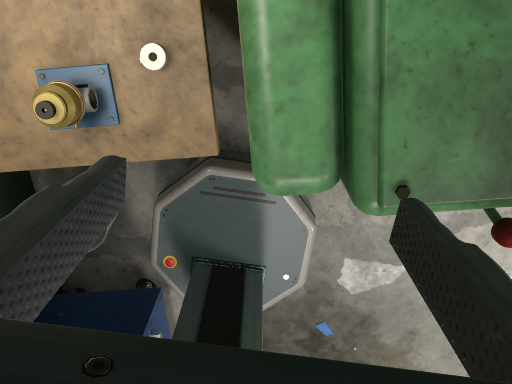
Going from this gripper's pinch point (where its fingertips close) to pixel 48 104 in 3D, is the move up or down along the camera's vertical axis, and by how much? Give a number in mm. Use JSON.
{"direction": "up", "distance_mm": 126}

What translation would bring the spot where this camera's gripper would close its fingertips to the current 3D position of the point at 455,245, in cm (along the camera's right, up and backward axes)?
(7.0, -1.5, 4.9)

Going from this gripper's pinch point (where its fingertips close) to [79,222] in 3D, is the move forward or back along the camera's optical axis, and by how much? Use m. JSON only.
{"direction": "back", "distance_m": 0.058}

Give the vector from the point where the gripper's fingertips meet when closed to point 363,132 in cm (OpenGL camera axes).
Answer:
(9.8, 6.0, -20.1)

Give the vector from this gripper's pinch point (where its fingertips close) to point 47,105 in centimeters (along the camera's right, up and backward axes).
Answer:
(-29.3, 12.5, -40.0)

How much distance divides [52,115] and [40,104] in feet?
0.07

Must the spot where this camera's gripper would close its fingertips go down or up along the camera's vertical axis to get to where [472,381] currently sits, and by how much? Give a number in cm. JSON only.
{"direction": "down", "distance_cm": 2.9}

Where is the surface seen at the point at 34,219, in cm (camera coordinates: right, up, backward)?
(-6.7, -0.8, -13.2)

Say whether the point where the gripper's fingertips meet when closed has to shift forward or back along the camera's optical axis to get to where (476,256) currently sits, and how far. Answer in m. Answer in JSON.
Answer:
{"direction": "back", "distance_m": 0.055}

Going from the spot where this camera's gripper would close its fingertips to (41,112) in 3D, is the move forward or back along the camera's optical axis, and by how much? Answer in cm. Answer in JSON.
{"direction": "forward", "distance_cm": 40.4}

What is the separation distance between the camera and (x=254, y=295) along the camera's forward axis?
4.407 feet

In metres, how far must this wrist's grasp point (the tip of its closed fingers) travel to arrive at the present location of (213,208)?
1.23

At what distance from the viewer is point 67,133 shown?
0.75 metres

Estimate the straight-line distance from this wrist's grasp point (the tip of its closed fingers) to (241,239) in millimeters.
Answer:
1268

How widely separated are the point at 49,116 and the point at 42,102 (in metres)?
0.02

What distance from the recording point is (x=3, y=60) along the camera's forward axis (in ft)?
2.34

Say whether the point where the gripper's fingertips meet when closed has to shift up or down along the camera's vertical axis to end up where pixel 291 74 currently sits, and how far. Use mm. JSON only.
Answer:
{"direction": "up", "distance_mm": 113}

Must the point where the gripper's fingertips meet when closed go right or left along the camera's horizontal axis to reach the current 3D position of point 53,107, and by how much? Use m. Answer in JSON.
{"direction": "left", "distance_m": 0.287}

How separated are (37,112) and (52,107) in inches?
0.91

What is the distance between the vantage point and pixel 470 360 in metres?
0.13
